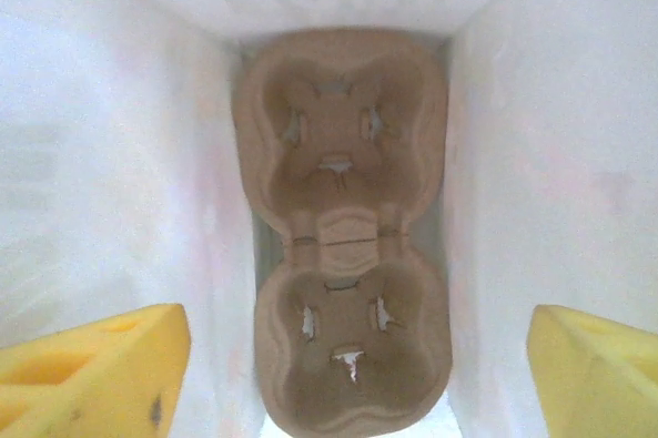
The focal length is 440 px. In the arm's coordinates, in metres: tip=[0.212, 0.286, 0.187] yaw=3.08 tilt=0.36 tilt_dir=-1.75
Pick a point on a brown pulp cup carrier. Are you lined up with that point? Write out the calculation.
Brown pulp cup carrier: at (344, 238)
Spot straight below the gripper: (346, 206)
Offset right in the image ≈ -0.001 m
Offset up in the image ≈ -0.017 m
Image right, in the arm's axes = (cos(yaw), sin(yaw)) = (cos(3.08), sin(3.08)) = (-0.998, 0.062)
Image up, in the arm's axes = (-sin(yaw), cos(yaw)) = (-0.062, -0.998)
Move = offset right × image right + offset up × image up = -0.001 × (-0.998, 0.062) + (-0.017) × (-0.062, -0.998) = (0.002, 0.017) m
Goal = tip + move = (0.212, 0.286) + (0.002, 0.017) = (0.214, 0.303) m
Length of the move = √(0.002² + 0.017²) = 0.017 m
Lined up (within 0.02 m)? 0.017 < 0.02, so yes
